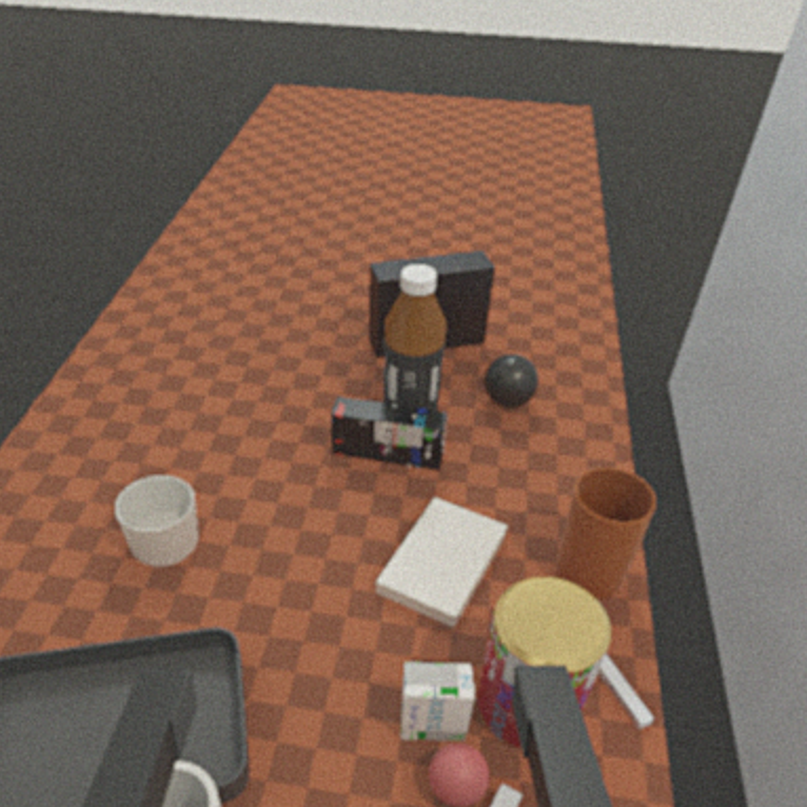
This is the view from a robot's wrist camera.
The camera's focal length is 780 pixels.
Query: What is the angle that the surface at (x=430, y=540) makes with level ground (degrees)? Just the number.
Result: 0
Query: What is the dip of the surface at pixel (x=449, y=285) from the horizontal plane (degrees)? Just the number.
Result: 90
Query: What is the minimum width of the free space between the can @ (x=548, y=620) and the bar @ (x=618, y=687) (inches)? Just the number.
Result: 1
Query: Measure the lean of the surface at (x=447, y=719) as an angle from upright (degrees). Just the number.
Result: 0
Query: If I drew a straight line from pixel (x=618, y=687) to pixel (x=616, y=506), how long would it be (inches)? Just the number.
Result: 6
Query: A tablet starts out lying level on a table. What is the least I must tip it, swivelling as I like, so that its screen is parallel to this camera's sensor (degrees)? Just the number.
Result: 51
